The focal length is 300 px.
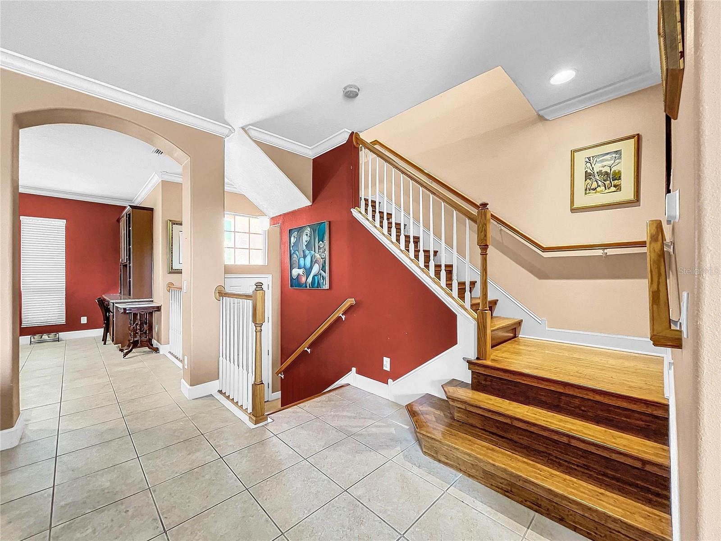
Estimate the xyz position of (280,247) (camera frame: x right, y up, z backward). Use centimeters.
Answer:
(-124, 35, -467)

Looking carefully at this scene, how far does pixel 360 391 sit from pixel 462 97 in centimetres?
346

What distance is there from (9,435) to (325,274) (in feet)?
9.21

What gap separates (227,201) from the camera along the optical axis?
16.6 feet

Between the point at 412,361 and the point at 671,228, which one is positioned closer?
the point at 671,228

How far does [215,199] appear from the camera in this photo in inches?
122

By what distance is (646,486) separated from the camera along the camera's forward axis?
1388 millimetres

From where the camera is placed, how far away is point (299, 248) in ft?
13.6

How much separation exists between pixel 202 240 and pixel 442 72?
2.64 meters

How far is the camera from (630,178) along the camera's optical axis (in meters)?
2.45

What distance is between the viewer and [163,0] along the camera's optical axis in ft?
5.74

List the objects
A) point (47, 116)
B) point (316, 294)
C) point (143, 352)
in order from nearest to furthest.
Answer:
point (47, 116), point (316, 294), point (143, 352)

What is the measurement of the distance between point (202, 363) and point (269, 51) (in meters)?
2.77

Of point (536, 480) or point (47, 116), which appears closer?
point (536, 480)

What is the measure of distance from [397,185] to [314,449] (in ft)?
10.3

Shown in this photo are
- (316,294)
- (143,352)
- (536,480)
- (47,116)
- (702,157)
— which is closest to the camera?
(702,157)

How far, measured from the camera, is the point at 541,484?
1.47m

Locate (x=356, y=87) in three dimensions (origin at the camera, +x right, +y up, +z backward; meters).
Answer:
(-0.03, 1.58, -2.58)

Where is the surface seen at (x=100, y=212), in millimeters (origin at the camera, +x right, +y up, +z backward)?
(-5256, 1172, -6074)

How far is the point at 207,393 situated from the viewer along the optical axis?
300 centimetres

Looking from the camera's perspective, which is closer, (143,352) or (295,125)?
(295,125)

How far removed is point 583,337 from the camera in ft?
8.78

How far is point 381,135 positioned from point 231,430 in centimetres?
396
